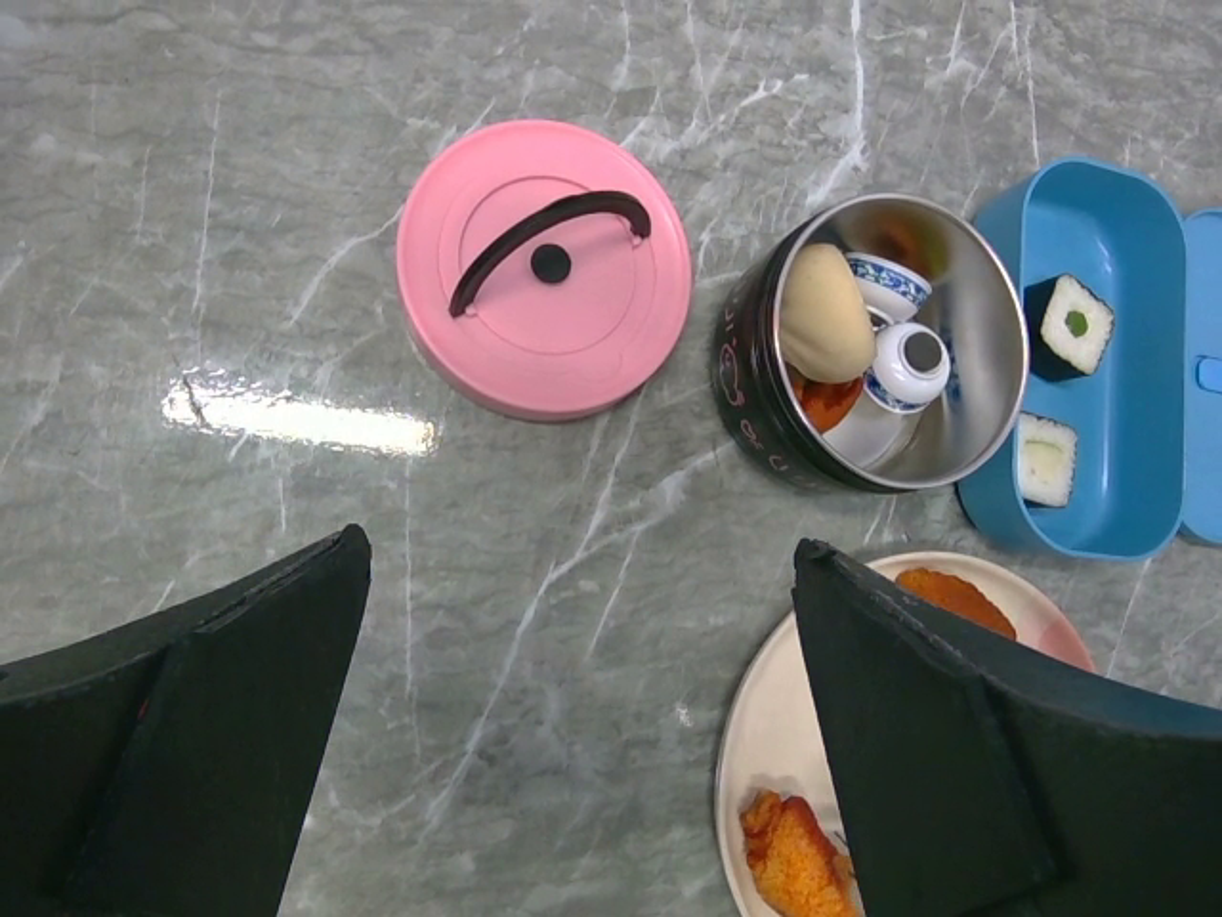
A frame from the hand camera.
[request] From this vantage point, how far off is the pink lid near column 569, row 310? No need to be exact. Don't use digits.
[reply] Three hundred five millimetres
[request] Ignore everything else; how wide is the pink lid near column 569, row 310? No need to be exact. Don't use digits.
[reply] One hundred twenty millimetres
